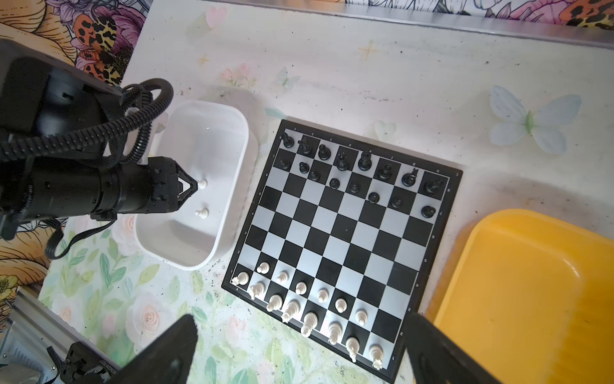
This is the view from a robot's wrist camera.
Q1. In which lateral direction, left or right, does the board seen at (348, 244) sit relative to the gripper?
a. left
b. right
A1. b. right

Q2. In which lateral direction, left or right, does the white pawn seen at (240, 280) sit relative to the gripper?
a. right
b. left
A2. b. left

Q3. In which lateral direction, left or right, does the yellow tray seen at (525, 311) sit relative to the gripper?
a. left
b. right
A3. b. right

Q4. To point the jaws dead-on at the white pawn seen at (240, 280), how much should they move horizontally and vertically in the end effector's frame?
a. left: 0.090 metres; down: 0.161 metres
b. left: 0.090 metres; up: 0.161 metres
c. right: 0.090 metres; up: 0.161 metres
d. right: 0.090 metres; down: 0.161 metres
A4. a. left: 0.090 metres; down: 0.161 metres

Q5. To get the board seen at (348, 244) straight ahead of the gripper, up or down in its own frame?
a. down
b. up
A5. a. down

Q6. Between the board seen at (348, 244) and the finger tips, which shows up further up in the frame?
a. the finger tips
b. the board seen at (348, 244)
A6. b. the board seen at (348, 244)

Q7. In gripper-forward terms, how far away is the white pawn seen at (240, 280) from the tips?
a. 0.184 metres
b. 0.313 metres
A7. a. 0.184 metres

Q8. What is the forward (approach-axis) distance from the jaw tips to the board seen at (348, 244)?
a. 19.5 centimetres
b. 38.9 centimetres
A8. a. 19.5 centimetres

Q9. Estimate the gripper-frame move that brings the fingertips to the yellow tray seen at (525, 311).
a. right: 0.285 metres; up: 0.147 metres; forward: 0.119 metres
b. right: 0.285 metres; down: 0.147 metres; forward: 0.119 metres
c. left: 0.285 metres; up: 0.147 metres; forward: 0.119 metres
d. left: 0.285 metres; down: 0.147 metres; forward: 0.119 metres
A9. b. right: 0.285 metres; down: 0.147 metres; forward: 0.119 metres

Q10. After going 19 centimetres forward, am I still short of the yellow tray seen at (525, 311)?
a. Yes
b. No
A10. b. No

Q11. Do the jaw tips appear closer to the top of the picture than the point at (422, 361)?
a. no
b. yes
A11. b. yes

